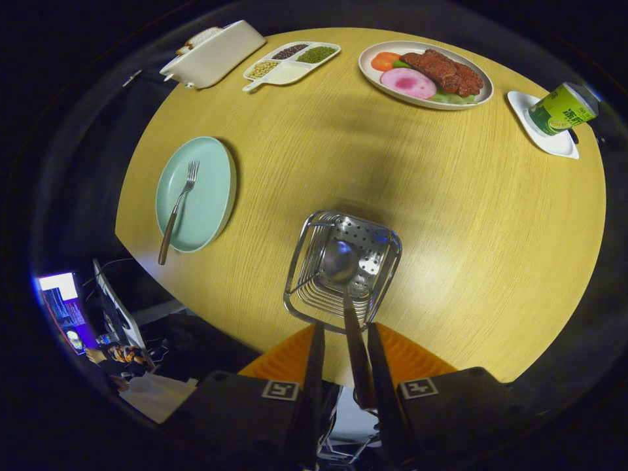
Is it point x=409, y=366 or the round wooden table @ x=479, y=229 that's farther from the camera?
the round wooden table @ x=479, y=229
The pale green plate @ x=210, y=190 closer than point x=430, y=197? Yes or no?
no
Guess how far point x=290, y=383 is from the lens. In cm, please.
approximately 6.4 cm
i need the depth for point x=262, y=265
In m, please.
approximately 0.293 m
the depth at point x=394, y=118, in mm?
approximately 225 mm
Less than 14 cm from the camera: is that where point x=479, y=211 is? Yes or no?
no
